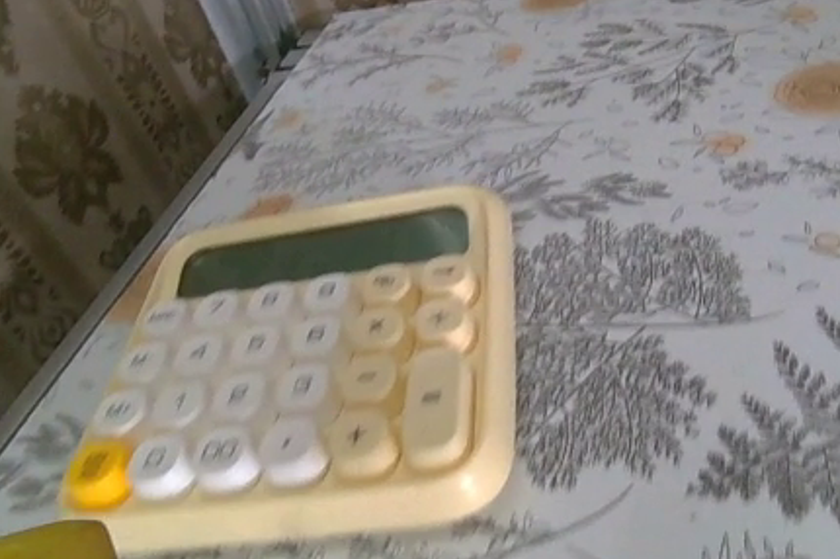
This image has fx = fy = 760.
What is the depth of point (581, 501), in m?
0.189
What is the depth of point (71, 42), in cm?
38.8
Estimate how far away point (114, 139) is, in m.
0.414
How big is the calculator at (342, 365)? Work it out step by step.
Real size ≈ 12.4 cm
Edge pixels: (106, 388), (514, 350)
Apparent size = √((514 - 106)² + (388 - 350)²) = 410 px
